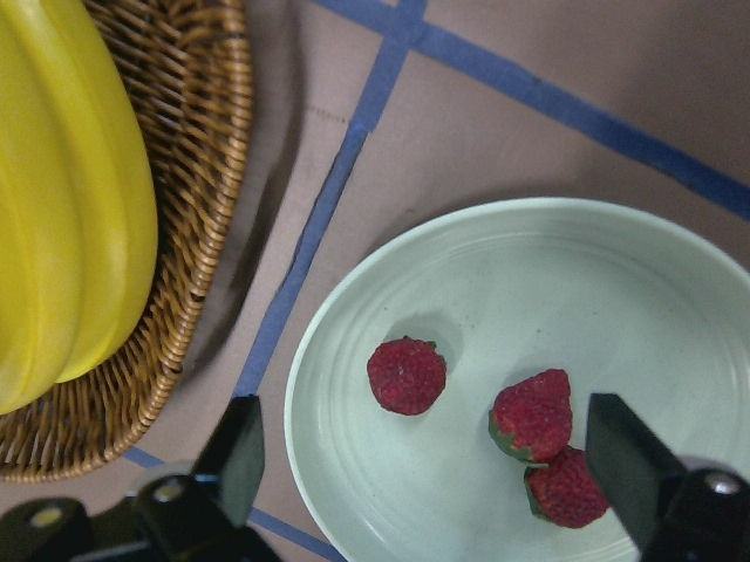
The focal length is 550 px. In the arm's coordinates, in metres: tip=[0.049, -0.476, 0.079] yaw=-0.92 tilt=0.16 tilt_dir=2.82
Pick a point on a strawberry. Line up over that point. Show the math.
Strawberry: at (407, 369)
Going straight down, the gripper lands at: (437, 328)
Gap right in the picture ≈ -0.010 m
Gap up in the picture ≈ -0.009 m
Picture right, in the arm's axes = (cos(yaw), sin(yaw)) = (cos(-0.92), sin(-0.92)) = (0.606, -0.796)
Picture up, in the arm's axes = (-sin(yaw), cos(yaw)) = (0.796, 0.606)
Move = gap right · picture right + gap up · picture up = -0.010 · (0.606, -0.796) + (-0.009) · (0.796, 0.606) = (-0.013, 0.003) m
Goal = tip + move = (0.049, -0.476) + (-0.013, 0.003) = (0.036, -0.473) m
Length of the move = √((-0.013)² + 0.003²) = 0.013 m
Lined up to begin with (within 0.02 m)? 0.013 < 0.02, so yes
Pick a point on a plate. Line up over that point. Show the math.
Plate: at (602, 292)
Going straight down, the gripper lands at: (437, 328)
Gap right in the picture ≈ 0.061 m
Gap up in the picture ≈ 0.019 m
Picture right, in the arm's axes = (cos(yaw), sin(yaw)) = (cos(-0.92), sin(-0.92)) = (0.606, -0.796)
Picture up, in the arm's axes = (-sin(yaw), cos(yaw)) = (0.796, 0.606)
Move = gap right · picture right + gap up · picture up = 0.061 · (0.606, -0.796) + 0.019 · (0.796, 0.606) = (0.052, -0.037) m
Goal = tip + move = (0.049, -0.476) + (0.052, -0.037) = (0.101, -0.513) m
Length of the move = √(0.052² + (-0.037)²) = 0.064 m
Lined up to begin with (within 0.02 m)? 0.064 ≥ 0.02, so no
